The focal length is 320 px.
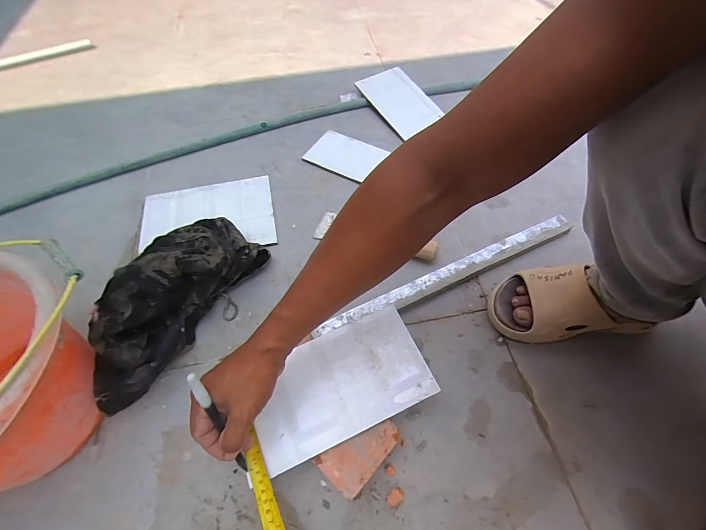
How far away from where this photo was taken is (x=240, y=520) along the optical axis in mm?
395

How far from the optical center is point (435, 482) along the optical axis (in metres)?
0.410

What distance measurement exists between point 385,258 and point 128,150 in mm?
715

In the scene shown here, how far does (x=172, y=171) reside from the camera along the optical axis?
69.6 centimetres

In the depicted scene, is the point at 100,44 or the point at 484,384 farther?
the point at 100,44

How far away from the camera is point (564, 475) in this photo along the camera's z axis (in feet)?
1.354

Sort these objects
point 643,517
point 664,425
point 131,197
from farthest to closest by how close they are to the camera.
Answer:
point 131,197
point 664,425
point 643,517

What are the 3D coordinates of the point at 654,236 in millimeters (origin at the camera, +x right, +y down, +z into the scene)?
(237, -22, 254)

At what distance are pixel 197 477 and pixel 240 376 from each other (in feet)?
0.687

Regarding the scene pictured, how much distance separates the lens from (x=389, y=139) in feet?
2.406

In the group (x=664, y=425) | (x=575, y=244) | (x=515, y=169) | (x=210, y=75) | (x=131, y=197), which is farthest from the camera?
(x=210, y=75)

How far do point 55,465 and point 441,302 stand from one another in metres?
0.575

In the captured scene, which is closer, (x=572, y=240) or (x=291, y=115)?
(x=572, y=240)

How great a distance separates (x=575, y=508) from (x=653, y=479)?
0.108 meters

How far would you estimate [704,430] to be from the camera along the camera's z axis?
0.426 meters

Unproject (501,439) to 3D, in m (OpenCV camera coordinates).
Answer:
(0.198, 0.234, 0.434)

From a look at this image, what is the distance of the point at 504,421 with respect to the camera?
445 mm

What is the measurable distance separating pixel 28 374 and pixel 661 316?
695 mm

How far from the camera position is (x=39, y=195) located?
2.144 feet

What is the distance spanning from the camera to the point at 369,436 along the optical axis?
391mm

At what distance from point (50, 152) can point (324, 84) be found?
64.1cm

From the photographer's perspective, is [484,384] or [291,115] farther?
[291,115]

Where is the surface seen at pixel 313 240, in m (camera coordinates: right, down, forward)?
(-0.073, -0.046, 0.605)
